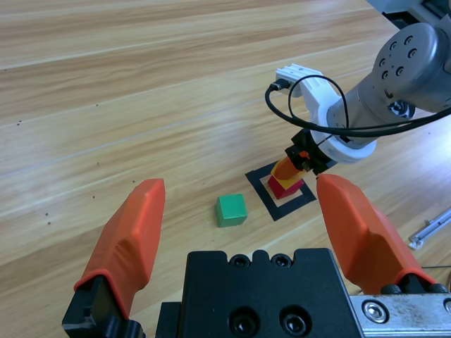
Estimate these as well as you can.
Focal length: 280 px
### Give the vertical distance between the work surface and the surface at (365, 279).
It's 13.3 in up.

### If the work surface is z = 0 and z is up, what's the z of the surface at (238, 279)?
Its height is 14.1 in.

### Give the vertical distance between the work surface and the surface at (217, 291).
It's 14.2 in up.

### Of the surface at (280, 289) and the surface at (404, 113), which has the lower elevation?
It's the surface at (404, 113).

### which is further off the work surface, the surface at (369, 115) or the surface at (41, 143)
It's the surface at (369, 115).

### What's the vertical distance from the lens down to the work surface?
It's 17.3 in up.

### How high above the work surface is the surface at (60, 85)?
It's 0.0 in up.

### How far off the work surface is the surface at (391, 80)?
It's 11.3 in up.

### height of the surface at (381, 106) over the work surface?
Its height is 10.2 in.

